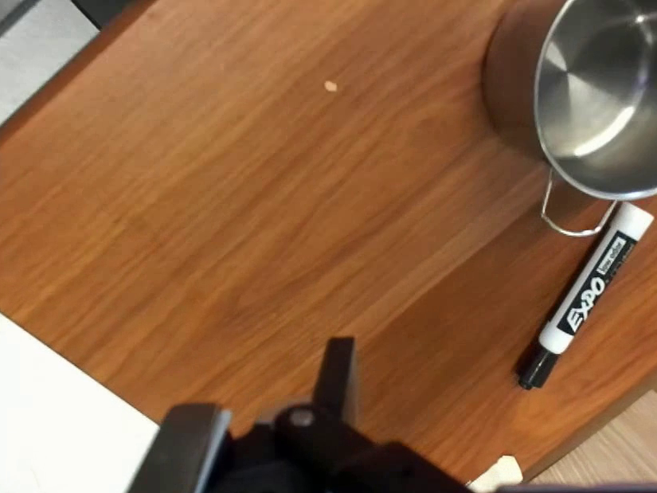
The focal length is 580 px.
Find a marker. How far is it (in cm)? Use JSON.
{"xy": [632, 220], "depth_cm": 31.9}
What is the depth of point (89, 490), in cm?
113.0
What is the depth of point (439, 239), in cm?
30.9
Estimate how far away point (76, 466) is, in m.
1.099
